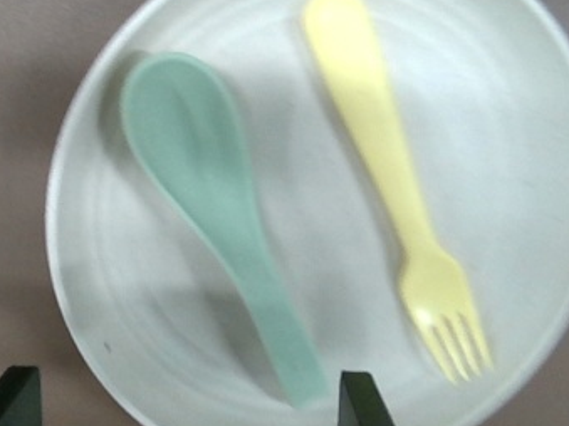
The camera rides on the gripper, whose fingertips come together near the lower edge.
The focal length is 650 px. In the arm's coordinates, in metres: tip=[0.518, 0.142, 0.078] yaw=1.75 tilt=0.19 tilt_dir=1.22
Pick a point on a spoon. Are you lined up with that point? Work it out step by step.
Spoon: pixel (224, 215)
Where the gripper would land: (166, 297)
Error right in the image ≈ 0.021 m
Error up in the image ≈ 0.033 m
Image right, in the arm's axes = (cos(yaw), sin(yaw)) = (cos(1.75), sin(1.75)) = (-0.178, 0.984)
Image up, in the arm's axes = (-sin(yaw), cos(yaw)) = (-0.984, -0.178)
Move = error right × image right + error up × image up = 0.021 × (-0.178, 0.984) + 0.033 × (-0.984, -0.178) = (-0.036, 0.015) m
Goal = tip + move = (0.518, 0.142) + (-0.036, 0.015) = (0.482, 0.157) m
Length of the move = √((-0.036)² + 0.015²) = 0.039 m
Lined up (within 0.02 m)? 0.039 ≥ 0.02, so no
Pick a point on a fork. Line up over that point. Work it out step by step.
Fork: pixel (395, 176)
Where the gripper would land: (166, 297)
Error right in the image ≈ 0.087 m
Error up in the image ≈ 0.044 m
Image right, in the arm's axes = (cos(yaw), sin(yaw)) = (cos(1.75), sin(1.75)) = (-0.178, 0.984)
Image up, in the arm's axes = (-sin(yaw), cos(yaw)) = (-0.984, -0.178)
Move = error right × image right + error up × image up = 0.087 × (-0.178, 0.984) + 0.044 × (-0.984, -0.178) = (-0.059, 0.078) m
Goal = tip + move = (0.518, 0.142) + (-0.059, 0.078) = (0.459, 0.220) m
Length of the move = √((-0.059)² + 0.078²) = 0.098 m
Lined up to begin with (within 0.02 m)? 0.098 ≥ 0.02, so no
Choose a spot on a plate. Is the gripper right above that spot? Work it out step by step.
Plate: pixel (527, 84)
Where the gripper would land: (166, 297)
Error right in the image ≈ 0.140 m
Error up in the image ≈ 0.077 m
Image right, in the arm's axes = (cos(yaw), sin(yaw)) = (cos(1.75), sin(1.75)) = (-0.178, 0.984)
Image up, in the arm's axes = (-sin(yaw), cos(yaw)) = (-0.984, -0.178)
Move = error right × image right + error up × image up = 0.140 × (-0.178, 0.984) + 0.077 × (-0.984, -0.178) = (-0.101, 0.124) m
Goal = tip + move = (0.518, 0.142) + (-0.101, 0.124) = (0.417, 0.266) m
Length of the move = √((-0.101)² + 0.124²) = 0.160 m
Lined up (within 0.02 m)? 0.160 ≥ 0.02, so no
